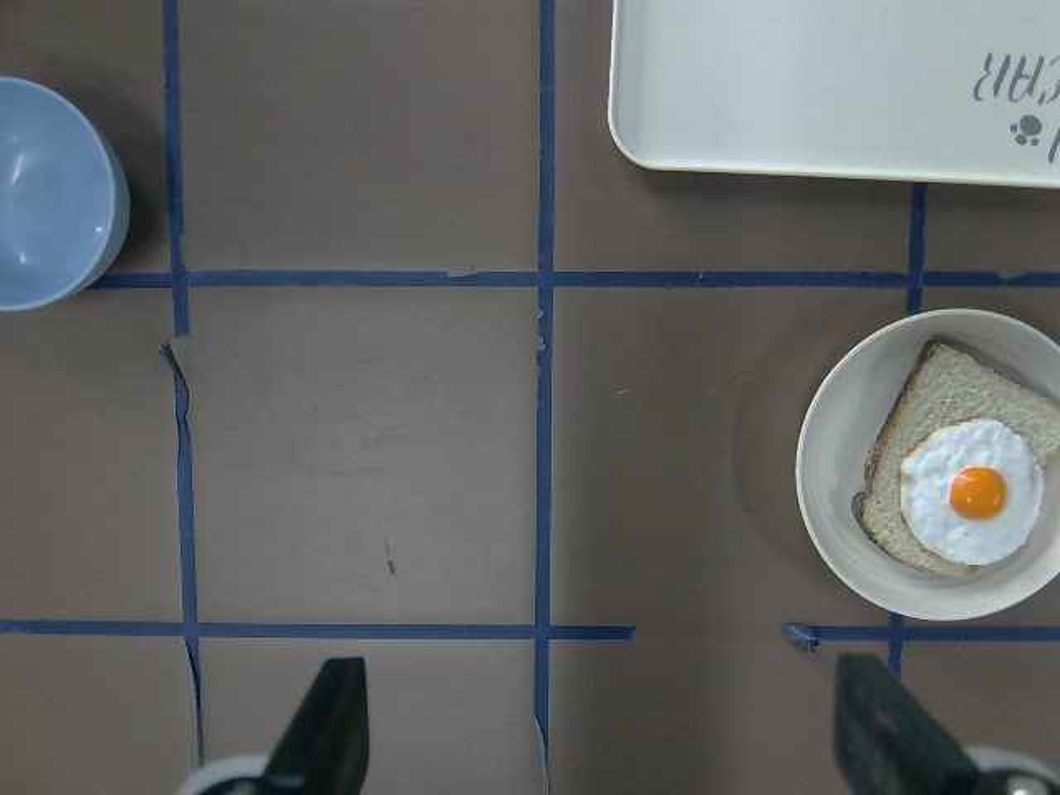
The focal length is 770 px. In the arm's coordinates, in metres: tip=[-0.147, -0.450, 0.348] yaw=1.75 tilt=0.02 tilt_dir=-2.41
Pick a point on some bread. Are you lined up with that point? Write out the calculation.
Bread: at (951, 388)
Where the gripper would land: (560, 441)
Error right in the image ≈ 0.249 m
Error up in the image ≈ 0.033 m
Image right, in the arm's axes = (cos(yaw), sin(yaw)) = (cos(1.75), sin(1.75)) = (-0.178, 0.984)
Image up, in the arm's axes = (-sin(yaw), cos(yaw)) = (-0.984, -0.178)
Move = error right × image right + error up × image up = 0.249 × (-0.178, 0.984) + 0.033 × (-0.984, -0.178) = (-0.077, 0.239) m
Target = tip + move = (-0.147, -0.450) + (-0.077, 0.239) = (-0.224, -0.211) m
Length of the move = √((-0.077)² + 0.239²) = 0.251 m
Lined up (within 0.02 m)? 0.251 ≥ 0.02, so no
